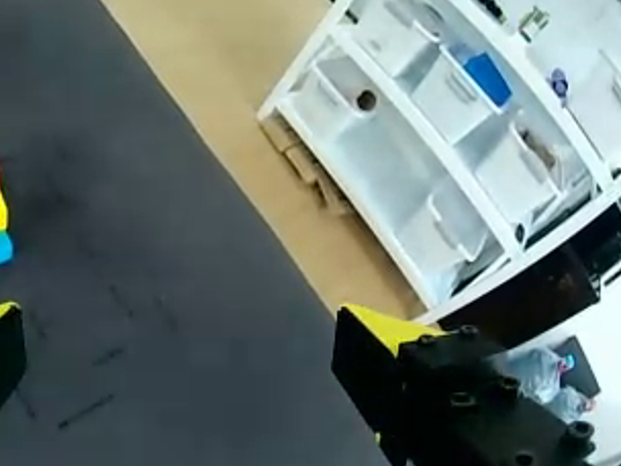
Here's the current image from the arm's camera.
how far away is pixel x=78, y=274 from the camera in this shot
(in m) 0.36 meters.
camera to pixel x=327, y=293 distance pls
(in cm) 160 centimeters.
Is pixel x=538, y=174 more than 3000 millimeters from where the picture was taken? No.
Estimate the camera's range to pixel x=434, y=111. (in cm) 143 centimeters.
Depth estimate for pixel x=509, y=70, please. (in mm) 1575 millimeters.
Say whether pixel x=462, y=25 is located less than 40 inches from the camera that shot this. No.
